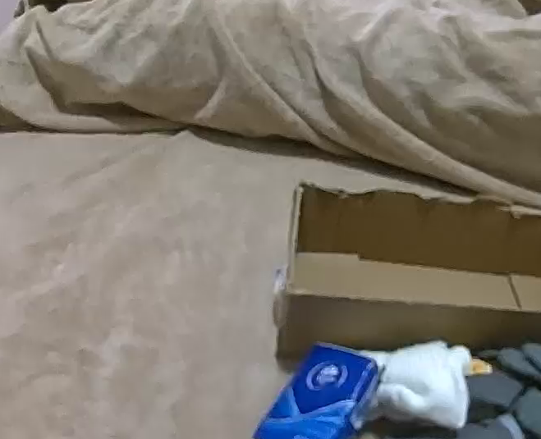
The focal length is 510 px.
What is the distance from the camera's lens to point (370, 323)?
0.305 m

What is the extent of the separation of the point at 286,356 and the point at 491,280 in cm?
20.0

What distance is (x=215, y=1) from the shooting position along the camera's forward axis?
0.569 m

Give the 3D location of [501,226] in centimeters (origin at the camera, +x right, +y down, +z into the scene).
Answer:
(19.0, 0.1, 38.9)

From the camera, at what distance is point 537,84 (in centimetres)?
47.2

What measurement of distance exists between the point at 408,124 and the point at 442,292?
214mm

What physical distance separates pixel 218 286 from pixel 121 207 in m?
0.155

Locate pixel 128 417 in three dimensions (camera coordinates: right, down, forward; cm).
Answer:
(-9.6, 12.0, 29.8)

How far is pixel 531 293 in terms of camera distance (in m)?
0.391

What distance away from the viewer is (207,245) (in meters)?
0.439

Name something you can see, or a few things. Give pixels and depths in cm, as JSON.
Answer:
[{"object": "blue packet", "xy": [317, 404], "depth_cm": 26.5}, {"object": "rumpled beige duvet", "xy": [391, 57], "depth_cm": 52.6}]

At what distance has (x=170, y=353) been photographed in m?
0.339

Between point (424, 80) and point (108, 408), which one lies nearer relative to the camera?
point (108, 408)

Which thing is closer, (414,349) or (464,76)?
(414,349)

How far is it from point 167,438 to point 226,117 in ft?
1.259

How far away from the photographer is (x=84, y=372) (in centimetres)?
32.4

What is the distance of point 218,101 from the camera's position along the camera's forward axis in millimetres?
572

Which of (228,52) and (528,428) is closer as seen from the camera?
(528,428)
